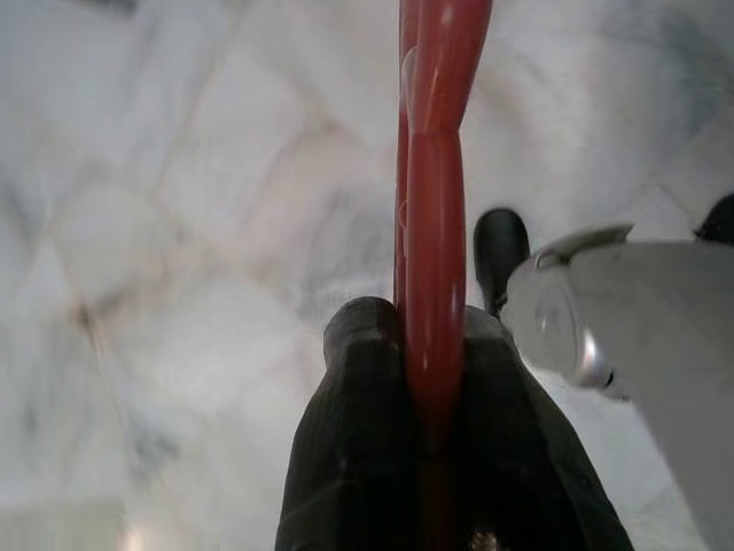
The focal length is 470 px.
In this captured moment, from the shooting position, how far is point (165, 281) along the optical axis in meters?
0.730

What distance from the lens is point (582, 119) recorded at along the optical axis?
602mm

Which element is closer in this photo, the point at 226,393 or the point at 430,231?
the point at 430,231

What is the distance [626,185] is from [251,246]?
0.525 m

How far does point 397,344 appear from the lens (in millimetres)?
70

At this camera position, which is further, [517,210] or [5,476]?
[5,476]

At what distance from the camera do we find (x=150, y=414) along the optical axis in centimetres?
77.9

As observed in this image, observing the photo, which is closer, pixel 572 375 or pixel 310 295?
pixel 572 375

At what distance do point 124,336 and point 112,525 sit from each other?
1.207 feet

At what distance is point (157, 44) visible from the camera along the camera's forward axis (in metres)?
0.678

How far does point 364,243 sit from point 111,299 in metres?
0.431

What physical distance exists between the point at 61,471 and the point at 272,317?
52.2 centimetres

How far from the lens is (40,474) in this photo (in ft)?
2.790

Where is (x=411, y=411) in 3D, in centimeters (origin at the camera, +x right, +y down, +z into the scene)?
(0.5, 1.8, 6.3)

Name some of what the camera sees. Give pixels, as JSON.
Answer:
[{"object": "red hanger", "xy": [430, 172]}]

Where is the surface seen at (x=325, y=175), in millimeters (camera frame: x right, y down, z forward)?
(-68, -144, 662)

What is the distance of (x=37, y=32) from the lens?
78.9 cm

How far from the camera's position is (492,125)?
61.8 cm
